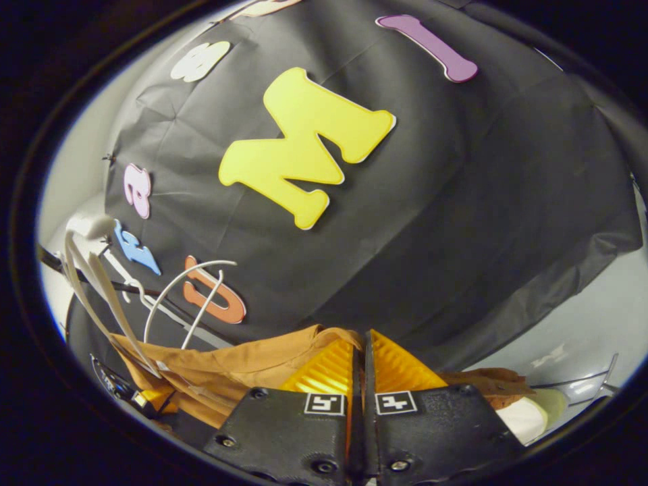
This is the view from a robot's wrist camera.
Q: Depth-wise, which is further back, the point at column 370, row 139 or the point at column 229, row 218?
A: The point at column 229, row 218.
